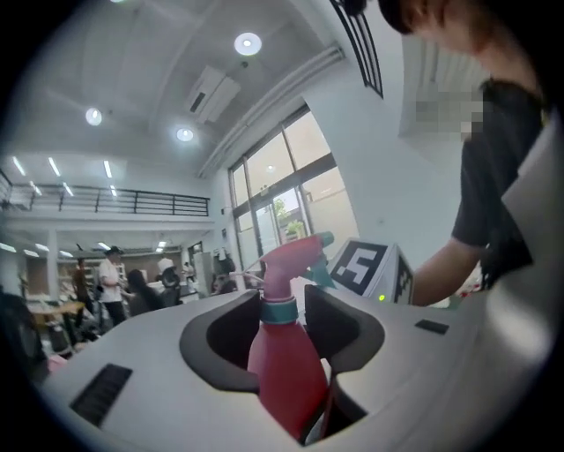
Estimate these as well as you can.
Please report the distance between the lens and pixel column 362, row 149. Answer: 177 cm.
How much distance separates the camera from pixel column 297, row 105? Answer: 253 cm.
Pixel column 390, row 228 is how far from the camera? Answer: 161 cm.
